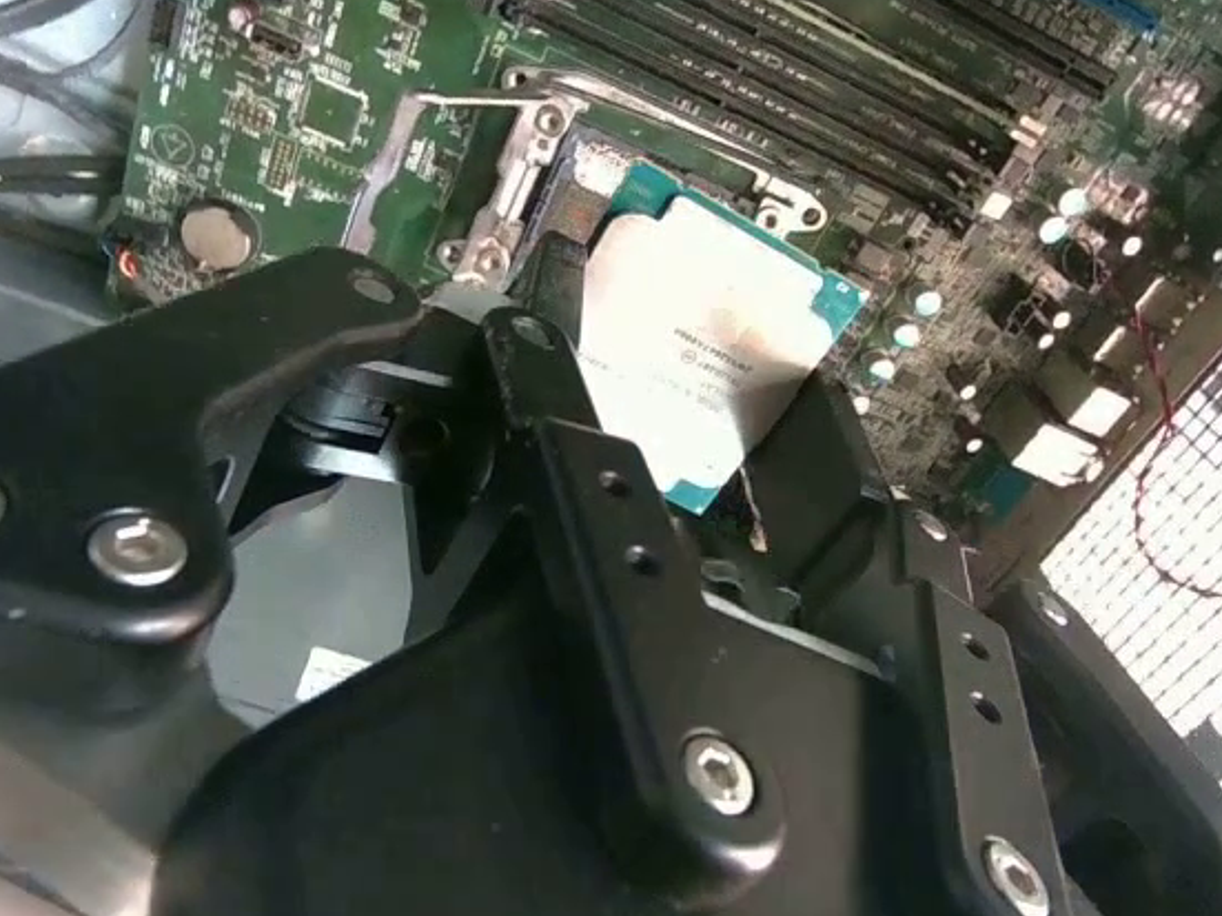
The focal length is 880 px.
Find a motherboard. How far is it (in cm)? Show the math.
Pixel: (952, 76)
Endpoints: (125, 181), (1185, 181)
Size in pixels = 1185 - 125 = 1060 px
Real size ≈ 31.8 cm
Depth = focal length · real size / size in pixels = 880 · 31.8 / 1060 = 26.4 cm
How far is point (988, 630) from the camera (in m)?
0.10
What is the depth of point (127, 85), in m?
0.26
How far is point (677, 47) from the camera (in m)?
0.24
